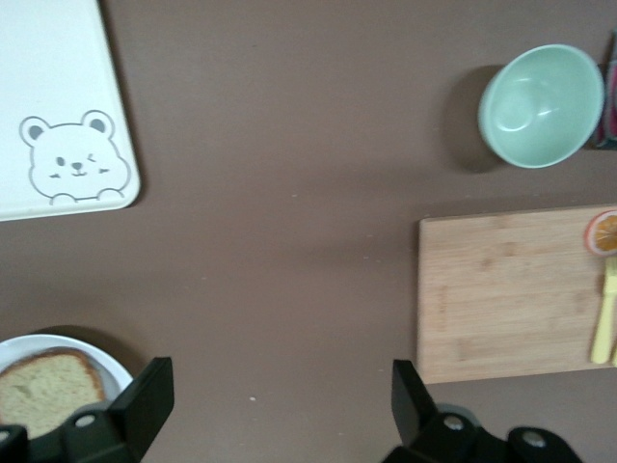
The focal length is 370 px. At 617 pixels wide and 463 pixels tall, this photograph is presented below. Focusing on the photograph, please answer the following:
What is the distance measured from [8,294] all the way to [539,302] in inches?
27.41

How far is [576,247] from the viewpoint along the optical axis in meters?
0.469

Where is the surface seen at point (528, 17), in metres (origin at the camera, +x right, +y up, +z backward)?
(0.238, 0.236, -0.404)

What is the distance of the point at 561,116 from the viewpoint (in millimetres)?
406

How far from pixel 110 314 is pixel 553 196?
1.941 ft

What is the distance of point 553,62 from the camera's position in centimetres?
38.0

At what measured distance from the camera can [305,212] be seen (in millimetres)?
460

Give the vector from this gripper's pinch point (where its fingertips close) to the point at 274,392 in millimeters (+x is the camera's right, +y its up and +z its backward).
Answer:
(-42, -169, -370)

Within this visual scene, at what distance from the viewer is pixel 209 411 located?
0.541 m

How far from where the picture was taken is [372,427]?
0.557m

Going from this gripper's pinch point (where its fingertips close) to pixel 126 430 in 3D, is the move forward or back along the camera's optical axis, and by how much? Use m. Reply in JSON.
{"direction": "back", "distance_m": 0.051}

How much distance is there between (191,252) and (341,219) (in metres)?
0.194

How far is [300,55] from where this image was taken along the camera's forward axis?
1.344 ft

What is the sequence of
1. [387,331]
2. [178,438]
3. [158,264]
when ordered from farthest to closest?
[178,438]
[387,331]
[158,264]

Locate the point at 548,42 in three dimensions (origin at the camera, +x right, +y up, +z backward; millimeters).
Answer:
(265, 212, -413)

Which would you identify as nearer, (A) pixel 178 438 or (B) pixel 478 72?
(B) pixel 478 72

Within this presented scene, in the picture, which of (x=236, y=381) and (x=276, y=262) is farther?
(x=236, y=381)

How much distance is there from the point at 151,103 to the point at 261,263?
227 millimetres

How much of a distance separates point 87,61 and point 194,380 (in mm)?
422

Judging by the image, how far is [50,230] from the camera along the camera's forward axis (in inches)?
18.02

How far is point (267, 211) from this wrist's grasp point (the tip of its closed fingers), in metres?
0.310

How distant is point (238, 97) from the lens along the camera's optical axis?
0.421 meters

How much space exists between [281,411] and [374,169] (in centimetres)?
37.1

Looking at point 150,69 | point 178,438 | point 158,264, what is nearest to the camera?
point 150,69

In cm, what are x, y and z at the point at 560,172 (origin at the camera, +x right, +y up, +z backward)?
(30.7, 7.5, -45.4)

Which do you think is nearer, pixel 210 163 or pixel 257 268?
pixel 210 163

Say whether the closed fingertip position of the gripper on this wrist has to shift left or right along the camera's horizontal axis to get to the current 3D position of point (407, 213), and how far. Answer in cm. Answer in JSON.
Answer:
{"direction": "right", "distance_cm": 13.1}
